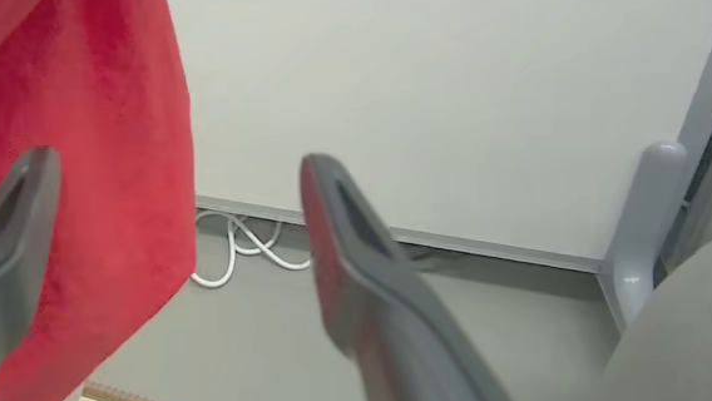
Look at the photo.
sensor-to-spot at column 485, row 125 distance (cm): 73.3
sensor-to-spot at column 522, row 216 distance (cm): 79.8
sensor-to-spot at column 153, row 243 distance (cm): 19.8
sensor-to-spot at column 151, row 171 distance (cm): 18.3
